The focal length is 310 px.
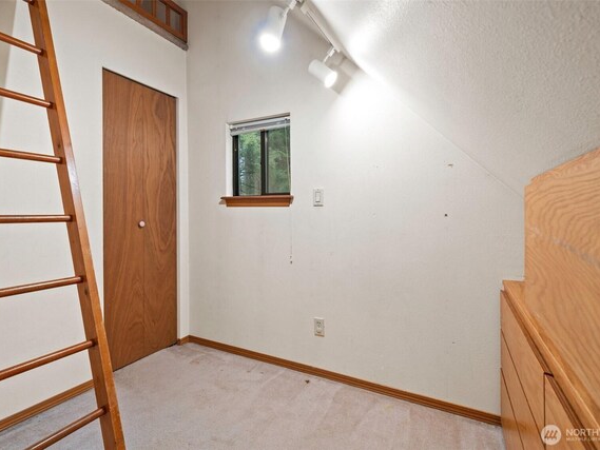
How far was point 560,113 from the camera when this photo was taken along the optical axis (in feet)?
1.94

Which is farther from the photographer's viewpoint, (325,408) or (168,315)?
(168,315)

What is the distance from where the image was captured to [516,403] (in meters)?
1.05

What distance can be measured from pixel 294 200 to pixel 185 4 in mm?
1899

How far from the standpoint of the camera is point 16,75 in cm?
161

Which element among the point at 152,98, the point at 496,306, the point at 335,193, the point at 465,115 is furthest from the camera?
the point at 152,98

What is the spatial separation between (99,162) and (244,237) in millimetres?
1037

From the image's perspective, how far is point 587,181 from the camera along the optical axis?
469mm

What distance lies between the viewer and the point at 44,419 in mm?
1616

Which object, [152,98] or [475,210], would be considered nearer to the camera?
[475,210]

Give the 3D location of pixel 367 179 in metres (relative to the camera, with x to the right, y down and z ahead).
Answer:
(0.40, -0.27, 1.87)

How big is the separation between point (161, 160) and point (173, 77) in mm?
671

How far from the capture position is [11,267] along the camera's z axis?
1581 mm

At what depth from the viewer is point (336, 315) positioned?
1.99 meters

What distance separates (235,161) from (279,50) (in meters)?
0.85

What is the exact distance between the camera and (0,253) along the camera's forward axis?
60.8 inches

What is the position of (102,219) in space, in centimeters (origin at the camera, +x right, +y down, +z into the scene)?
(-126, -3, 201)

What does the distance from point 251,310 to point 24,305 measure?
1.28 m

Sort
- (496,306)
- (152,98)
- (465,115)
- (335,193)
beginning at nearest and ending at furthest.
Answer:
(465,115)
(496,306)
(335,193)
(152,98)

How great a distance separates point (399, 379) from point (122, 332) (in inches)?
71.2

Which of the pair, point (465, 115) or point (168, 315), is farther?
point (168, 315)

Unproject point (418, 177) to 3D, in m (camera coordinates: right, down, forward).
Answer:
(0.65, -0.26, 1.73)

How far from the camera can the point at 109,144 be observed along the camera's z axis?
2051 mm
